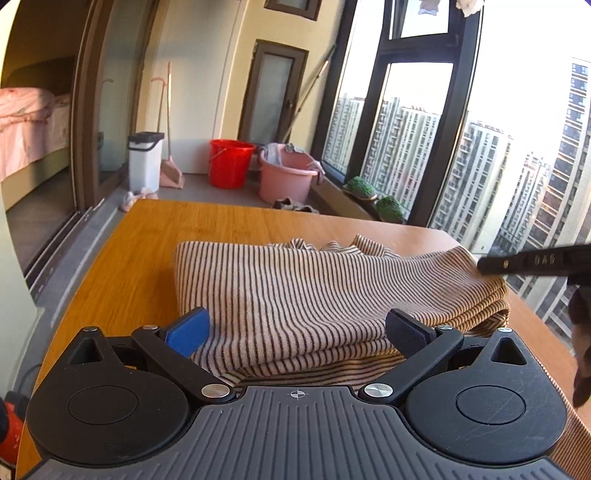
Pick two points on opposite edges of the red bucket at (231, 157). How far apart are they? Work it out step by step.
Actual size ≈ 28.9 cm
Opposite edges: (209, 163), (249, 165)
Size in the image = sqrt((249 - 209)^2 + (165 - 163)^2) = 40 px
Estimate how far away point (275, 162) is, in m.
1.971
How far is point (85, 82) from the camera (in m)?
0.811
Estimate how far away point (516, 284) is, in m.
0.772
